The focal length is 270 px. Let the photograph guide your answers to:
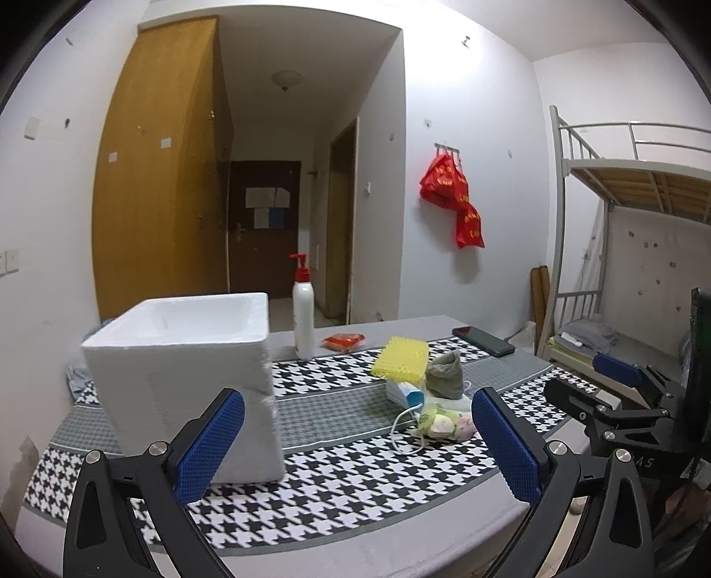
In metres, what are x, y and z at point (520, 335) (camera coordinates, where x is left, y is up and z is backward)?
(-1.336, -0.219, -1.954)

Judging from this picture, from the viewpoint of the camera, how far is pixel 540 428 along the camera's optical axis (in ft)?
0.99

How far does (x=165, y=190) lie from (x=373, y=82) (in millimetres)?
1750

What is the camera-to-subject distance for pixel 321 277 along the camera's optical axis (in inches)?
131.80

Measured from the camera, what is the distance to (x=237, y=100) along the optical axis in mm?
2216

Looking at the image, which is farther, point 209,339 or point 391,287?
point 391,287

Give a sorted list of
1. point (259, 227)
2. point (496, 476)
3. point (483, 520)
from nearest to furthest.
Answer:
point (483, 520) → point (496, 476) → point (259, 227)

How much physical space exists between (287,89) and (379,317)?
8.345ft

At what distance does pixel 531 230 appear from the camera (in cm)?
195.1

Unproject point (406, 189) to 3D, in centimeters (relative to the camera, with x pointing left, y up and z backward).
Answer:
(-28.3, 69.4, -146.6)

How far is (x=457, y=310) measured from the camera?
182.7cm

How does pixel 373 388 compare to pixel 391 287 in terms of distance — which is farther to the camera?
pixel 391 287

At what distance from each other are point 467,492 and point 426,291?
5.042ft

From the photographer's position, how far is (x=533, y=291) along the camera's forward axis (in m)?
2.08

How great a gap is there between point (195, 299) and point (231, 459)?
20.5 cm

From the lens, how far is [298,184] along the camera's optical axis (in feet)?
12.03

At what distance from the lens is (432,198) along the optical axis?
1.48 m
